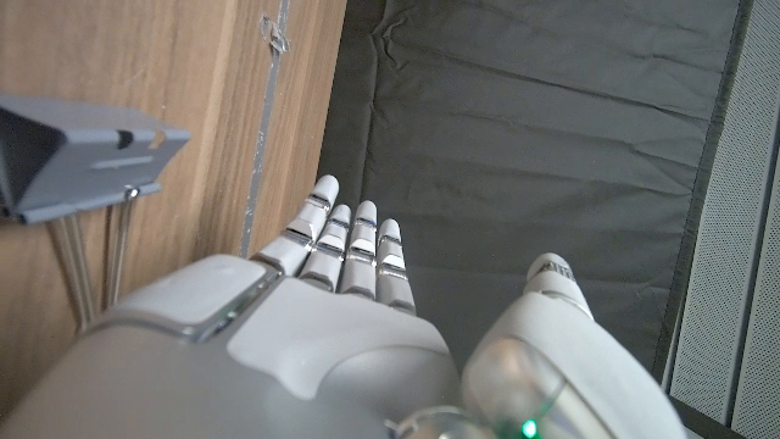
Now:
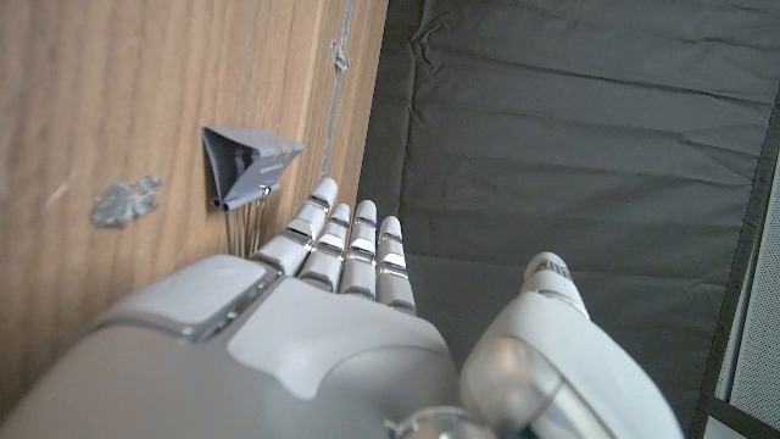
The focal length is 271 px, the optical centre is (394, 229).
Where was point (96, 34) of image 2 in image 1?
out of view
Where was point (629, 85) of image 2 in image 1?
[586, 95]
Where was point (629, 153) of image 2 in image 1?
[586, 160]
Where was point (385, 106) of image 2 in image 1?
[345, 102]
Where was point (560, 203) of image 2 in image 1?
[522, 208]
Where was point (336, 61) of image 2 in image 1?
[271, 40]
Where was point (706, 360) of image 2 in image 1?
[652, 359]
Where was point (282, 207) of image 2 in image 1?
[181, 214]
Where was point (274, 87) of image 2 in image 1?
[152, 54]
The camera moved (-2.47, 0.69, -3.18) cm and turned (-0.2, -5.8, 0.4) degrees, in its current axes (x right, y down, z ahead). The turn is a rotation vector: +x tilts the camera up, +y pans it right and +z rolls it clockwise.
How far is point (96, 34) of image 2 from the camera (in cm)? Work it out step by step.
Same point in image 1: out of view, so can't triangulate
Depth ≈ 7.0 cm
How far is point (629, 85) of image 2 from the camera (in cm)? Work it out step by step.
Same point in image 1: (586, 95)
Lens distortion: small, but non-square pixels can throw off triangulation
Depth ≈ 56.2 cm
